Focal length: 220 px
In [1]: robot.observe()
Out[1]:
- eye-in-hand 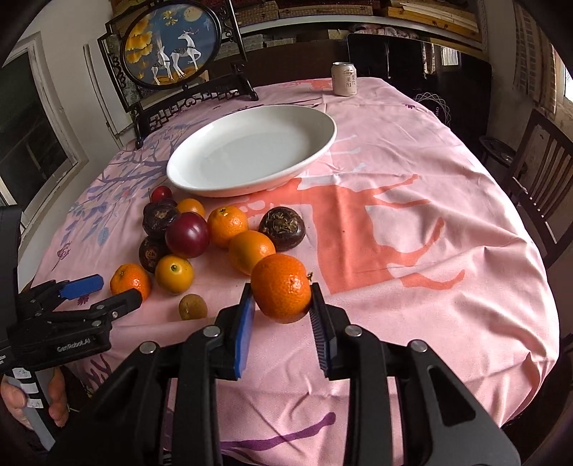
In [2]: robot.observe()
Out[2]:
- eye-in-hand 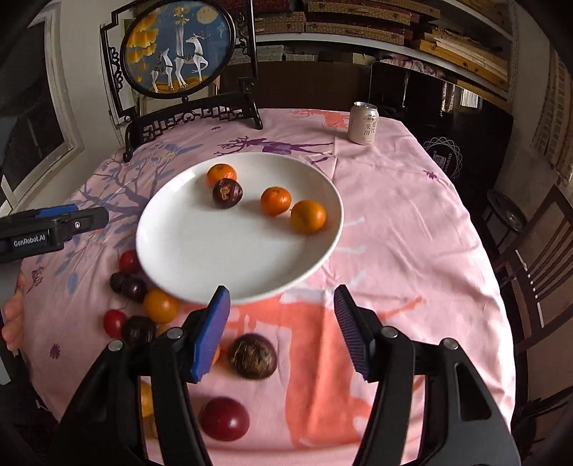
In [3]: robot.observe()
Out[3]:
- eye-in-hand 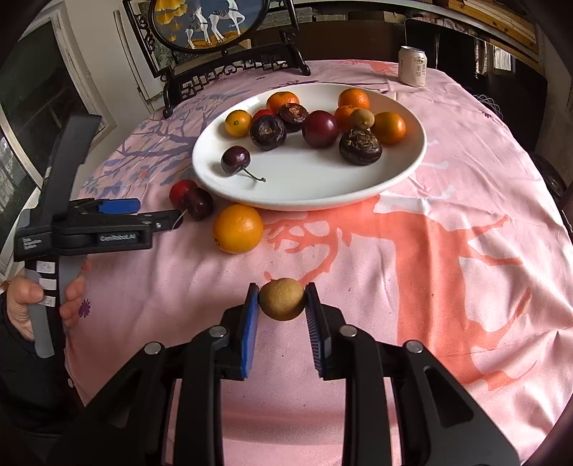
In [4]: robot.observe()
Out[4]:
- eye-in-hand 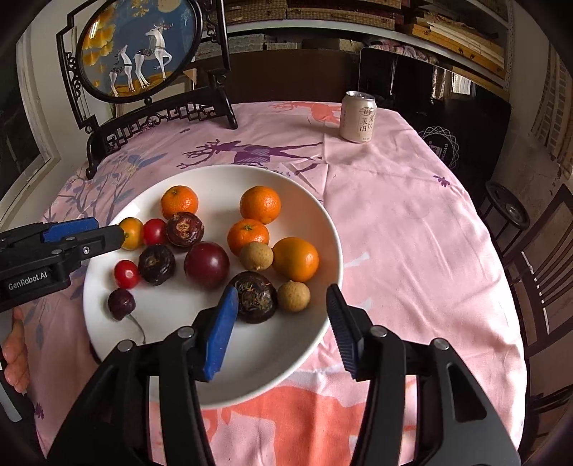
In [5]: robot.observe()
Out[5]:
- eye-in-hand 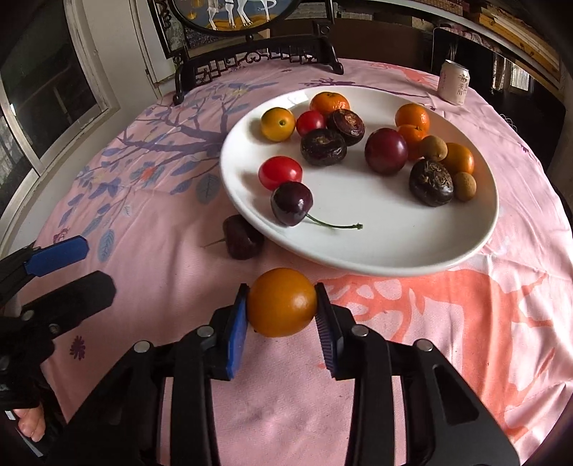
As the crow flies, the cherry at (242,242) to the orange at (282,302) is 5.5 cm.
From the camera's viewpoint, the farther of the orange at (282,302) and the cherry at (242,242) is the cherry.
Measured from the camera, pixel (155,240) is 17.1 cm away.
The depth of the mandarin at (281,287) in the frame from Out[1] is 10.2 cm.
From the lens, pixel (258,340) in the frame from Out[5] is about 12.0 cm away.
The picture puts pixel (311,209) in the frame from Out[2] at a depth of 23.7 cm.
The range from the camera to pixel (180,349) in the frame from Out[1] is 6.9 cm.
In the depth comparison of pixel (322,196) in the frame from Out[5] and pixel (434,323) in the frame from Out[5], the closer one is pixel (434,323) in the frame from Out[5].
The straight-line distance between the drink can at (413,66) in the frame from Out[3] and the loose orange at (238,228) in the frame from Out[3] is 47.2 cm.
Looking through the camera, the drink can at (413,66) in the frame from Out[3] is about 29.3 cm away.
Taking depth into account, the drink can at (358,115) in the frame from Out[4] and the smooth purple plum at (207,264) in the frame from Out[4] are 33.5 cm apart.
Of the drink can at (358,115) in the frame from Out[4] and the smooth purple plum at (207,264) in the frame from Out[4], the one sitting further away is the drink can.
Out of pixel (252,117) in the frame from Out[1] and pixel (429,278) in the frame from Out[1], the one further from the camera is pixel (252,117) in the frame from Out[1].
